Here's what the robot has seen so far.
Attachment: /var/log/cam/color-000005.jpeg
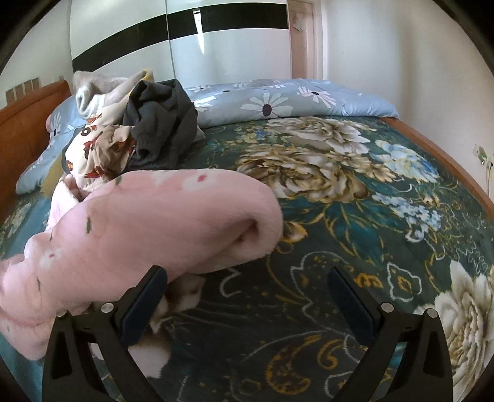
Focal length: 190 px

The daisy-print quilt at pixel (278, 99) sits 0.515 m from the camera.
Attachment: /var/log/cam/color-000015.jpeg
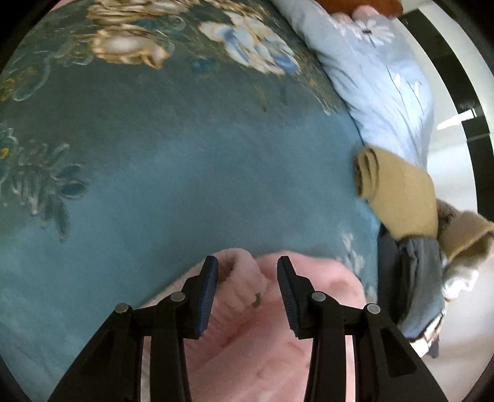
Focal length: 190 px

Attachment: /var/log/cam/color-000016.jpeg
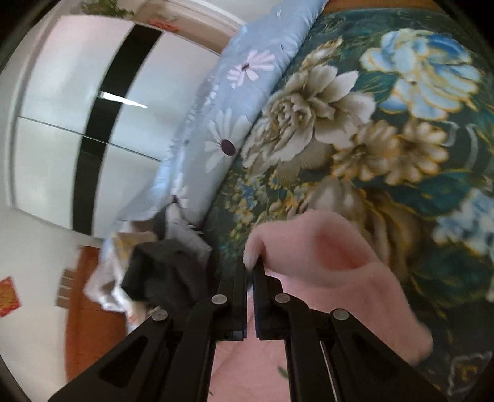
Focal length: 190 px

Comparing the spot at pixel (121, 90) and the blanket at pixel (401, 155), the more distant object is the spot at pixel (121, 90).
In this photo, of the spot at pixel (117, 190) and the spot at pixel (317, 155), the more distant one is the spot at pixel (117, 190).
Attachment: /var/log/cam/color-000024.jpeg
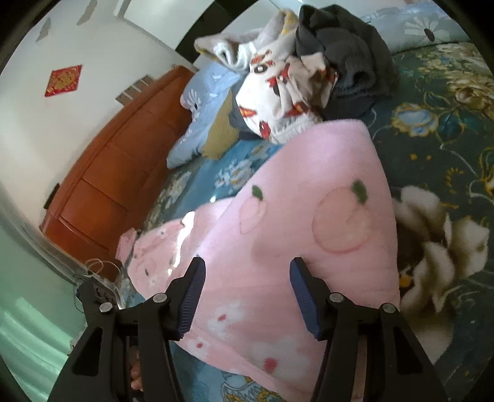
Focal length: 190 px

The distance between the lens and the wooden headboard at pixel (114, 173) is 0.910 m.
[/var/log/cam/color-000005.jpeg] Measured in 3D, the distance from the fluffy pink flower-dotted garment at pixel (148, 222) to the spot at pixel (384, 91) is 2.485 m.
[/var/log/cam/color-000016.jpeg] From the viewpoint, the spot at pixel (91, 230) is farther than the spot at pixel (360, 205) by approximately 1.338 m.
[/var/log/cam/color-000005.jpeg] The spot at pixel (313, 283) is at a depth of 0.161 m.
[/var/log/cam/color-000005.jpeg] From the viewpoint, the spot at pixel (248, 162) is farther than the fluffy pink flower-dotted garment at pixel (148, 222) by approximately 0.204 m.
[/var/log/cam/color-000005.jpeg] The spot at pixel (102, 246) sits 0.127 m from the camera.
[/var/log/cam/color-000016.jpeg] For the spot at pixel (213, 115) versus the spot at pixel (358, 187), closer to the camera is the spot at pixel (358, 187).
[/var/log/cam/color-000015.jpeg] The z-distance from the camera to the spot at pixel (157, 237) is 0.122 m.
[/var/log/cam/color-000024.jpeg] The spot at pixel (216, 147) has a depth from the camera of 0.570 m.
